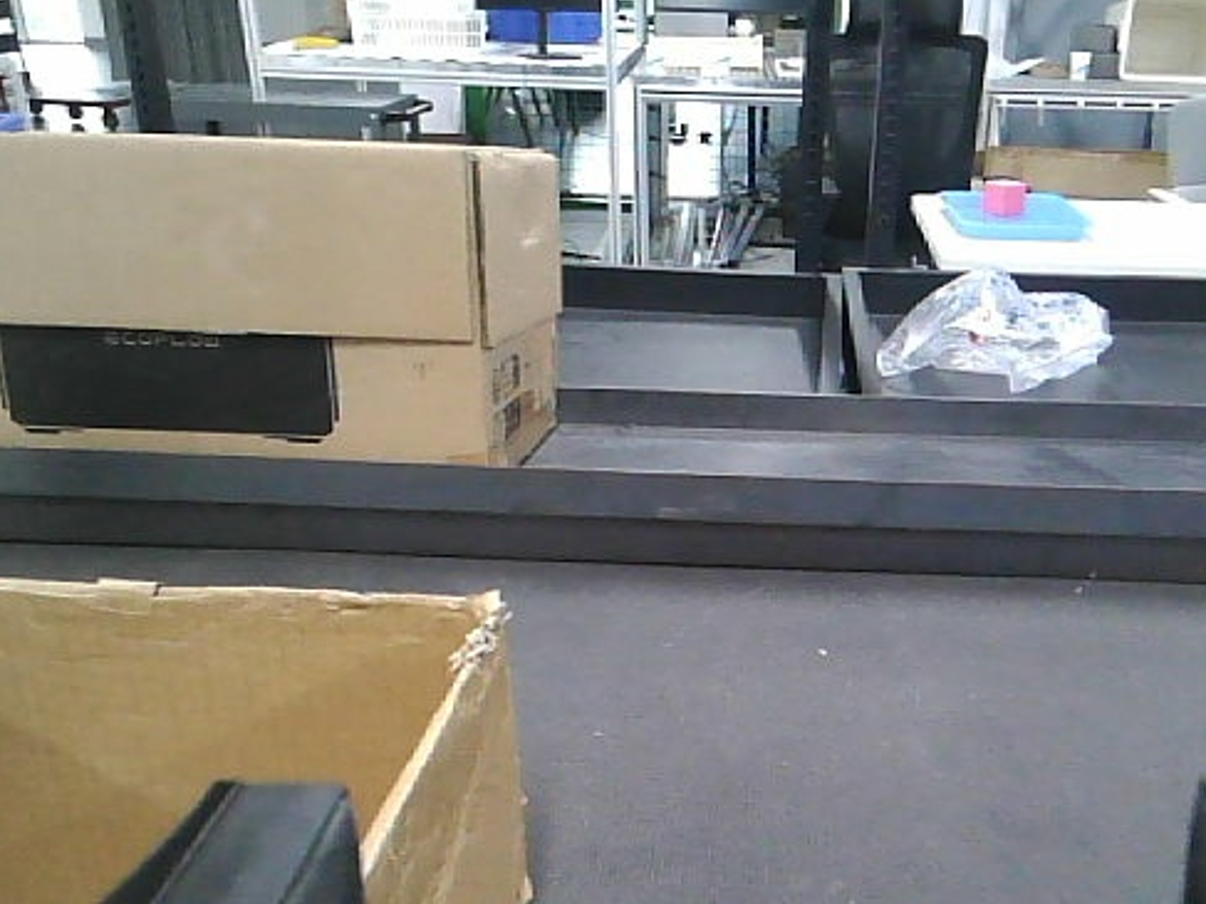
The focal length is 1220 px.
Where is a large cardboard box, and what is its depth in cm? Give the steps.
Pixel: (325, 300)
Edges: (258, 454), (269, 142)
Apparent size = √((269 − 258)² + (454 − 142)²) = 312 px
Physical size ≈ 23.3 cm
Depth = focal length × physical size ÷ apparent size = 1220 × 23.3 ÷ 312 = 91.1 cm
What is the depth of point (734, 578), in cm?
91.3
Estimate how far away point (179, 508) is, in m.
0.93
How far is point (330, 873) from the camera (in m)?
0.10
